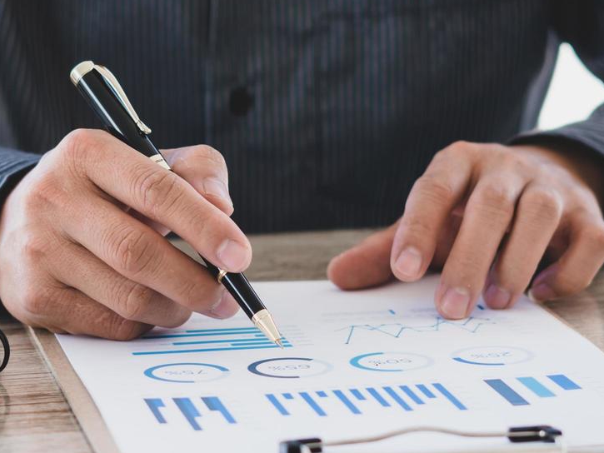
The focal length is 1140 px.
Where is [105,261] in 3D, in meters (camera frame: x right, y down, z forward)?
(-0.13, 0.02, 0.73)

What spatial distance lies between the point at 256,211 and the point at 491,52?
0.34 m

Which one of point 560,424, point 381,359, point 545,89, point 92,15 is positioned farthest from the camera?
point 545,89

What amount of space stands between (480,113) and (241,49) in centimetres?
32

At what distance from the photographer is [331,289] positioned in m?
0.88

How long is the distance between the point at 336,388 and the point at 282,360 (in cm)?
6

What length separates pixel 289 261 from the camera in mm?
991

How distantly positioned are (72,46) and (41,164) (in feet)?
1.77

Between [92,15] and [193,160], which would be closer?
[193,160]

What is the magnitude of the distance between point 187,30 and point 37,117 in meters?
0.21

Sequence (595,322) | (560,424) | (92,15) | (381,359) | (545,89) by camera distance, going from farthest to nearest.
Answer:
(545,89) > (92,15) > (595,322) > (381,359) > (560,424)

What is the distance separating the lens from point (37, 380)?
0.68 m

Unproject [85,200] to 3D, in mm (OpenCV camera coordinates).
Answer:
(-143, -17, 744)

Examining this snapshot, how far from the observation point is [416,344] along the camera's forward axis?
74cm

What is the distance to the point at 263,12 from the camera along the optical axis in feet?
4.12

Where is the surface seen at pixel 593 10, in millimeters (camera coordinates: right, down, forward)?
(359, -267, 1416)

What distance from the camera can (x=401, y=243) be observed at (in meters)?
0.86

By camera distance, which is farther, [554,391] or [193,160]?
[193,160]

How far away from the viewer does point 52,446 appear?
1.90 feet

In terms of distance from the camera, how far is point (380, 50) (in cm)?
131

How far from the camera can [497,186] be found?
2.89 ft

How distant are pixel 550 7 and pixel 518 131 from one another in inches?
6.4
